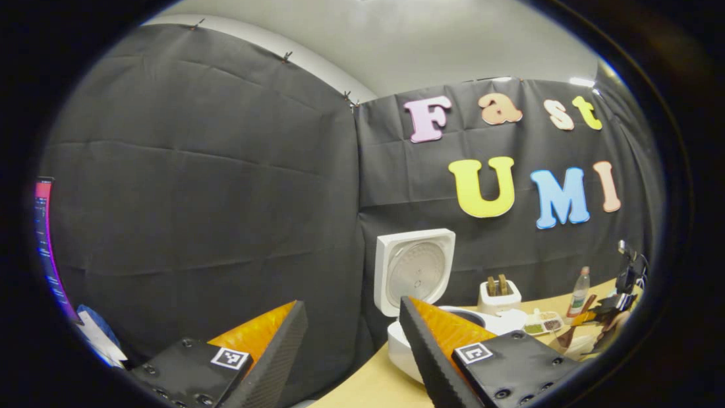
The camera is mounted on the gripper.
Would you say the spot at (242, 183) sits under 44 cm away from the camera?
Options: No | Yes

No

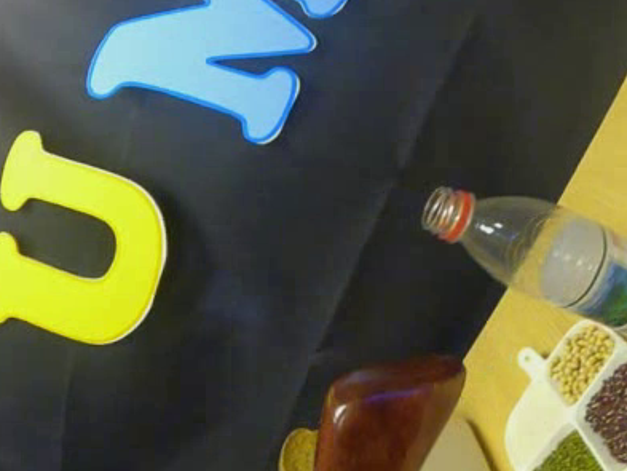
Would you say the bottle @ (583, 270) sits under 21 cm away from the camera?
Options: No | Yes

No

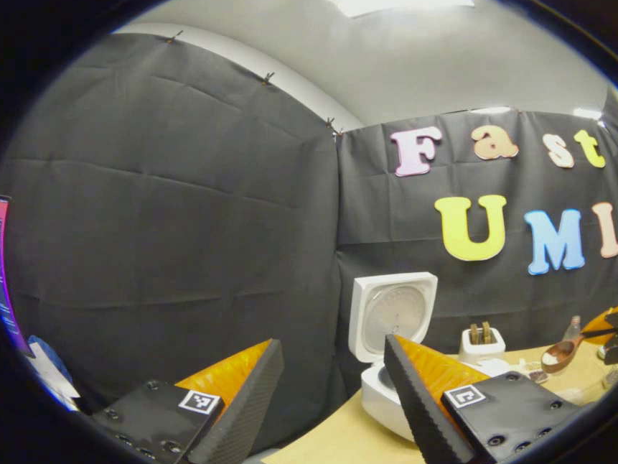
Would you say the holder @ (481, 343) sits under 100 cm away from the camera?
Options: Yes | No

Yes

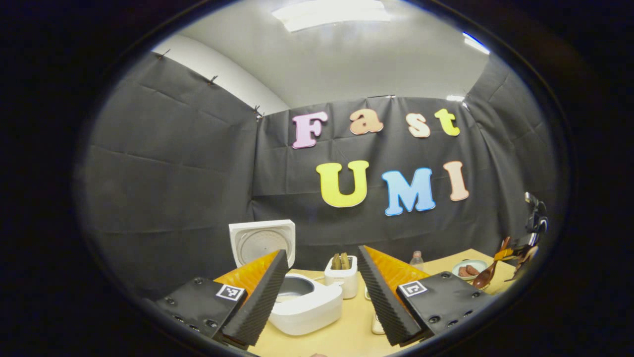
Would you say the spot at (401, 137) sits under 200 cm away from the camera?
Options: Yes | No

Yes

